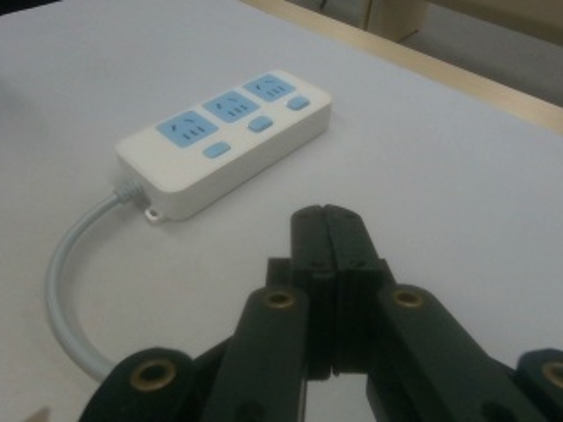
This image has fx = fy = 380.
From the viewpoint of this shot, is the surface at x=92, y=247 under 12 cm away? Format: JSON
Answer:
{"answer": false}
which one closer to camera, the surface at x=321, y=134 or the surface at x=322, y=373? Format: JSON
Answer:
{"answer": "surface at x=322, y=373"}
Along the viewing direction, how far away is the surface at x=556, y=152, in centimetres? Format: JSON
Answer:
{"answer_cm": 32.9}
